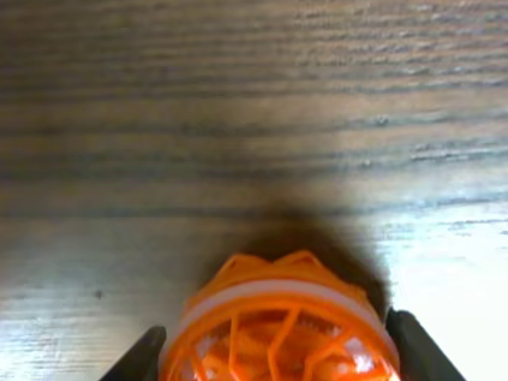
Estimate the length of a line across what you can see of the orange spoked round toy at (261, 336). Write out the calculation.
Actual size ≈ 4.4 cm
Edges: (177, 336), (388, 336)
Size in the image = 388 - 177 = 211 px
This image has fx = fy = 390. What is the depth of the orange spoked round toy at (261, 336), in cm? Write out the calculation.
Depth = focal length × actual size / size in the image = 390 × 4.4 / 211 = 8.1 cm
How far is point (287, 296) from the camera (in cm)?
8.0
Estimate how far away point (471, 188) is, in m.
0.093
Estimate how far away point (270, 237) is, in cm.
9.9
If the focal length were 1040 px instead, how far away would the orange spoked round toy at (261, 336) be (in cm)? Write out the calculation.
Depth = focal length × actual size / size in the image = 1040 × 4.4 / 211 = 21.7 cm
